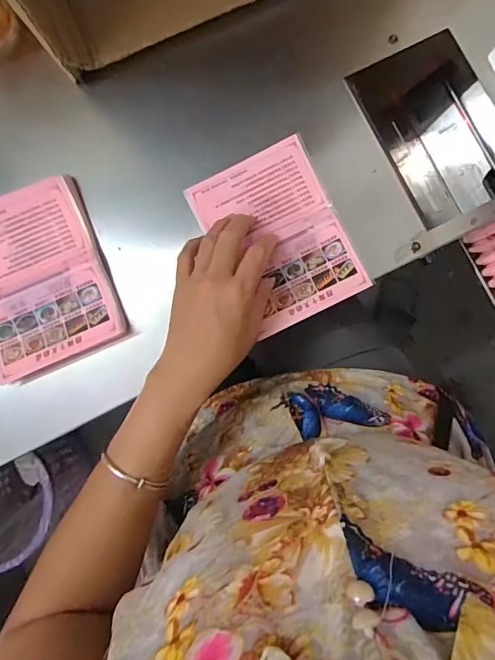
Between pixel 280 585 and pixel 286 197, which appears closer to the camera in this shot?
pixel 280 585

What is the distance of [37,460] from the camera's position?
0.899 metres

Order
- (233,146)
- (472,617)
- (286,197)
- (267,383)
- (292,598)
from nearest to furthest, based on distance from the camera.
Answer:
(472,617) < (292,598) < (286,197) < (267,383) < (233,146)

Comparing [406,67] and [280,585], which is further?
[406,67]

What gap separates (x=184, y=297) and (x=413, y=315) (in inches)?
31.85

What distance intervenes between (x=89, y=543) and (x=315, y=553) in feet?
0.632

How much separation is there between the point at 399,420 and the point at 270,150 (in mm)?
284

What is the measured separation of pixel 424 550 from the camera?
216 mm

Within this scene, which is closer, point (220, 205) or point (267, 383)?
point (220, 205)

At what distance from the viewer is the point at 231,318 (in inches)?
13.34

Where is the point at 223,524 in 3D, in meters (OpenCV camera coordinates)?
(-0.013, 0.118, 0.271)

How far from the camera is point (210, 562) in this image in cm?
24.2

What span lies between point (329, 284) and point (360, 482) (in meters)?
0.183

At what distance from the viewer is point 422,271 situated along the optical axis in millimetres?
994

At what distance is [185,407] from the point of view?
0.341 metres

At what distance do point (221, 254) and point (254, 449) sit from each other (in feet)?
0.588

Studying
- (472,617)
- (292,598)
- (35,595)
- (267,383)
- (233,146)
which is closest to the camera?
(472,617)

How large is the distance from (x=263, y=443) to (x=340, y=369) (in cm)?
11.5

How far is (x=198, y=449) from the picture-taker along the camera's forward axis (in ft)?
1.422

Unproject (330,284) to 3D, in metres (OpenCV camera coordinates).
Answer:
(0.080, -0.045, 0.386)

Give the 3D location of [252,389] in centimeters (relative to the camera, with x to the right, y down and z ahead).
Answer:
(0.8, 6.2, 47.0)

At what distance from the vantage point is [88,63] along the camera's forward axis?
0.396 metres

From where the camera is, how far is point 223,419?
44.3 cm
